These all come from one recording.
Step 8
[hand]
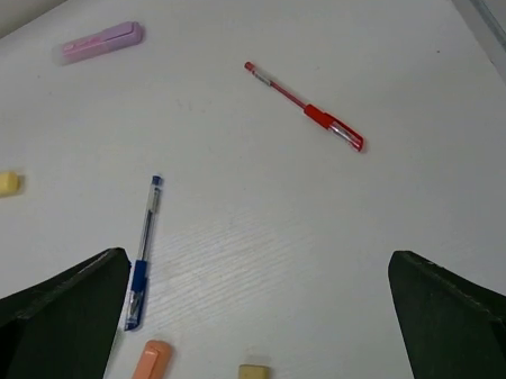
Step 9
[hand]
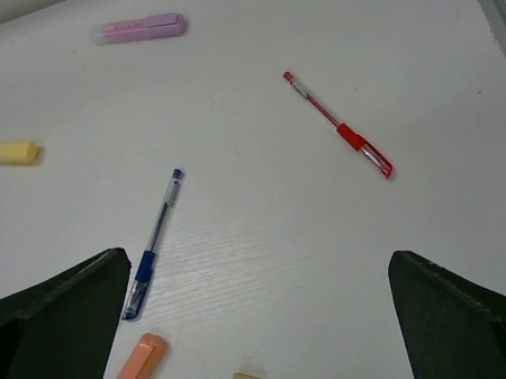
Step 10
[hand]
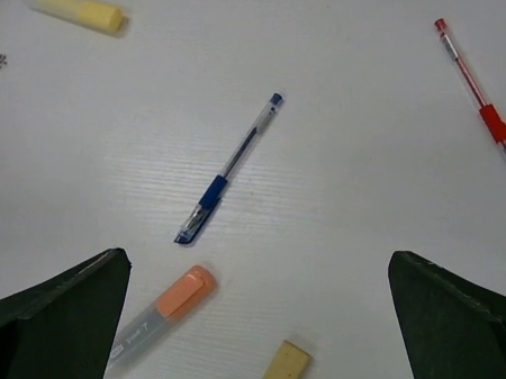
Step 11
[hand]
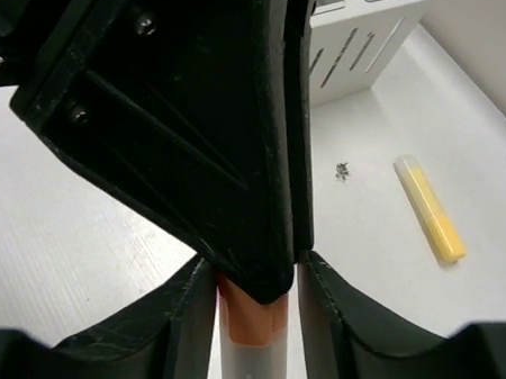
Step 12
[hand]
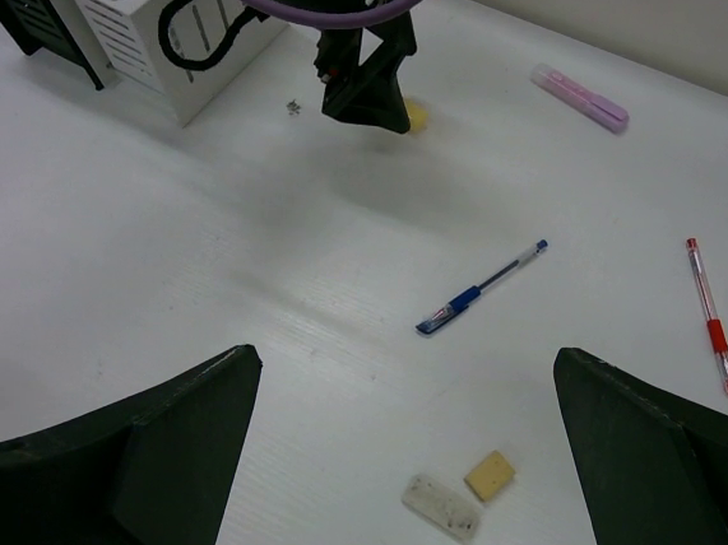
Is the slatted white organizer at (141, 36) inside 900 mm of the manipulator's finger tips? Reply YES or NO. YES
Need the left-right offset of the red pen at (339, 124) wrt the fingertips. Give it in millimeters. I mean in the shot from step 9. Right: 75 mm
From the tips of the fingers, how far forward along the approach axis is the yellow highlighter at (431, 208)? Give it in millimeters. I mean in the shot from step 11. Roughly 196 mm
